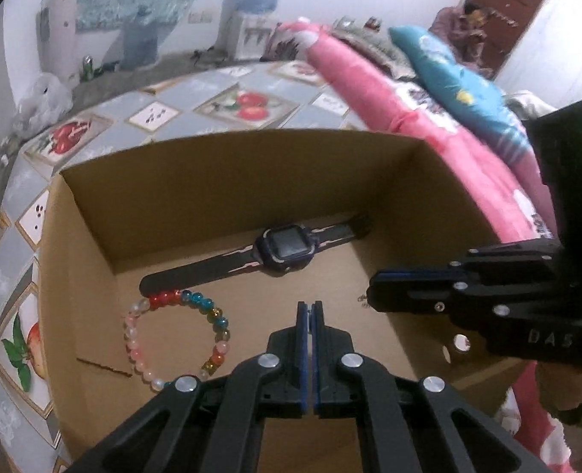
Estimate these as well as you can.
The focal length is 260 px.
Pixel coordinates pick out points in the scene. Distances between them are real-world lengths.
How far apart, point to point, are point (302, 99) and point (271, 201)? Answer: 28.5 cm.
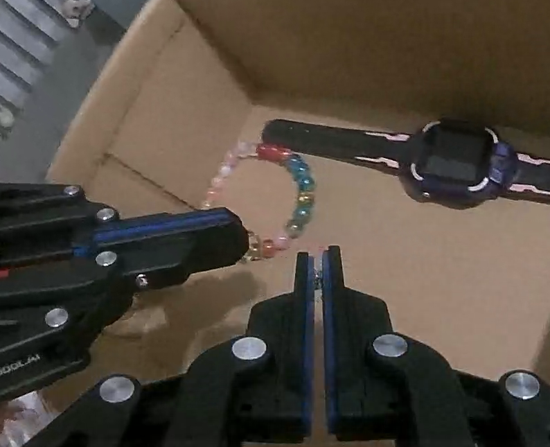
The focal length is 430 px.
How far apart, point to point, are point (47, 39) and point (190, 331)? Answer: 250.6 cm.
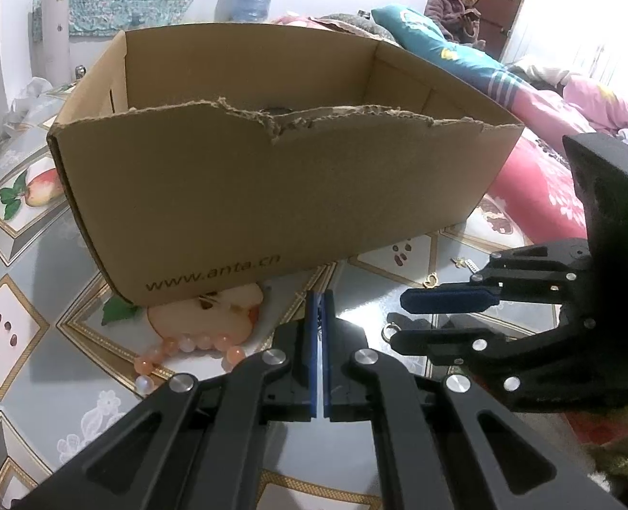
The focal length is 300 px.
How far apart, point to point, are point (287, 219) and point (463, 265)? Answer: 16.4 cm.
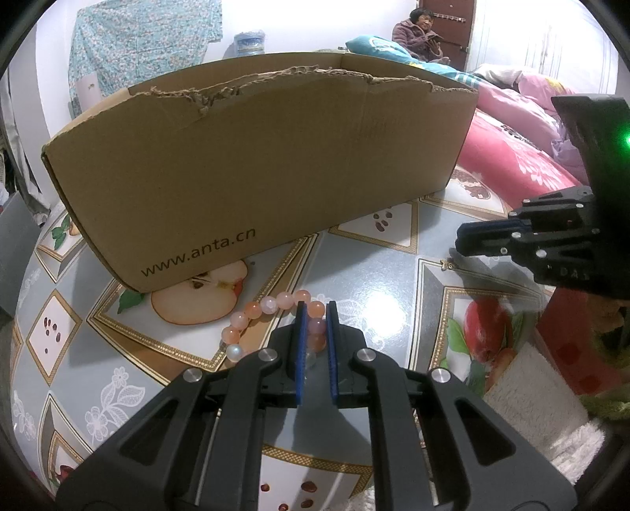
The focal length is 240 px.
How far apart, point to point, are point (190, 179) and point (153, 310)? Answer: 8.8 cm.
